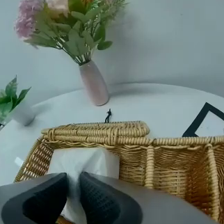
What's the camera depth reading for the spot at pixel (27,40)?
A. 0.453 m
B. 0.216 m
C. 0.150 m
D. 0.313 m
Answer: C.
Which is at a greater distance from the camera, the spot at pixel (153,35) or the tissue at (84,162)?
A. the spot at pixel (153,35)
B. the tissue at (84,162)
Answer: A.
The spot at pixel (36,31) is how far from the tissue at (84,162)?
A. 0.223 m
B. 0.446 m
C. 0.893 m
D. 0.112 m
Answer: A.
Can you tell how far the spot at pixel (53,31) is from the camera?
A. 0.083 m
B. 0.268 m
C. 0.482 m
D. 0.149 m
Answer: D.
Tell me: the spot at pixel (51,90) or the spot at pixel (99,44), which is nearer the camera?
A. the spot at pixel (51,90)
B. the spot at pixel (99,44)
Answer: B.
